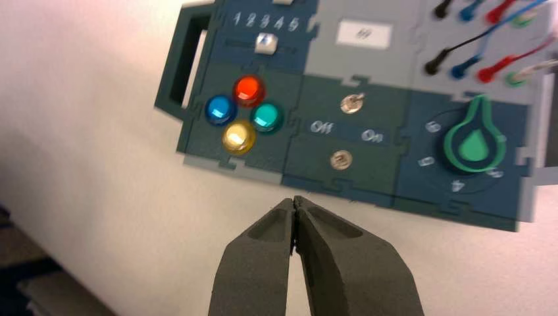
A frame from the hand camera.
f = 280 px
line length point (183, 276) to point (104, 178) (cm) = 17.3
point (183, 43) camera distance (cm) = 29.9
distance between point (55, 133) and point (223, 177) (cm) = 26.5
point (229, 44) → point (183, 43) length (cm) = 5.4
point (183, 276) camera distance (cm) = 34.7
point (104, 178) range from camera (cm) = 38.1
